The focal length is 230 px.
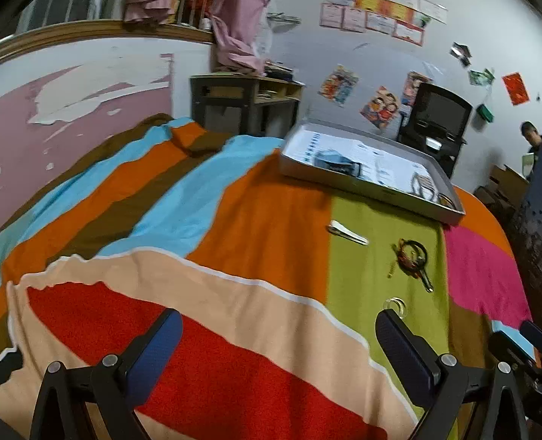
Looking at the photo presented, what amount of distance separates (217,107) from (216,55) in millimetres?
358

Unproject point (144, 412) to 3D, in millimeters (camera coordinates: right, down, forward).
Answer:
(-110, 156, 122)

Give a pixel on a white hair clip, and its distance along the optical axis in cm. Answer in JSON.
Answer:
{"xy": [346, 231], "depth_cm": 30.2}

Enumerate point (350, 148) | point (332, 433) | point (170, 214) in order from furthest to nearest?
point (350, 148) > point (170, 214) > point (332, 433)

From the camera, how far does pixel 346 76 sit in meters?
1.763

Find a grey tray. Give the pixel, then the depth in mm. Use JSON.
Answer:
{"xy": [370, 188], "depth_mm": 336}

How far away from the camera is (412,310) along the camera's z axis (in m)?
0.254

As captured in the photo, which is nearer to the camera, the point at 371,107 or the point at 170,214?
the point at 170,214

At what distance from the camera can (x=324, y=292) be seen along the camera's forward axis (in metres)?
0.241

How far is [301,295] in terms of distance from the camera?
244 millimetres

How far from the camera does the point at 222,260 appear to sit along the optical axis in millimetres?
299

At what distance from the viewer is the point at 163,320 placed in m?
0.089

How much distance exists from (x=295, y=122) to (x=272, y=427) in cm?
227.9

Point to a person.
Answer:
[531, 136]

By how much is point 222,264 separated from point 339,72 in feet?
7.090

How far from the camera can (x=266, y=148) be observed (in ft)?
2.102

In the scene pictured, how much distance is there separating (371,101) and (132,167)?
2008mm

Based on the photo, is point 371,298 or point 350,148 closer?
point 371,298

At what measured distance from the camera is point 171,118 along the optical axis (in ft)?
3.143

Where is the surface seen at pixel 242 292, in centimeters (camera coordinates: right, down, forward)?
(-3.3, 8.2, 25.5)
